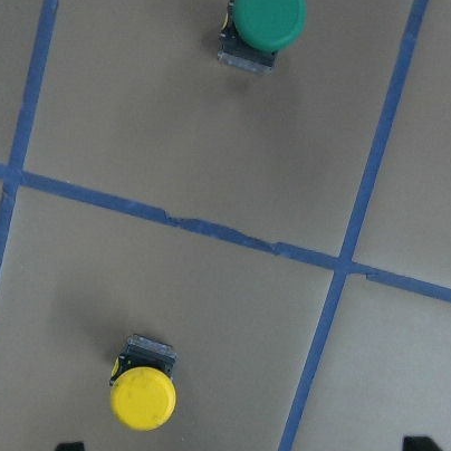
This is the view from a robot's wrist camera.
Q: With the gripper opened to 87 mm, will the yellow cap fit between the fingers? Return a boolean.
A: True
